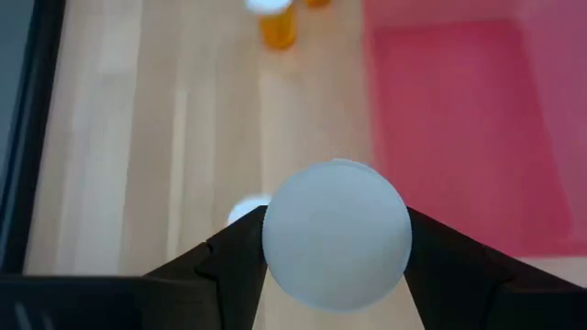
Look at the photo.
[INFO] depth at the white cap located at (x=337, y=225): 9 centimetres
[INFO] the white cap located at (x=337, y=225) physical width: 4 centimetres
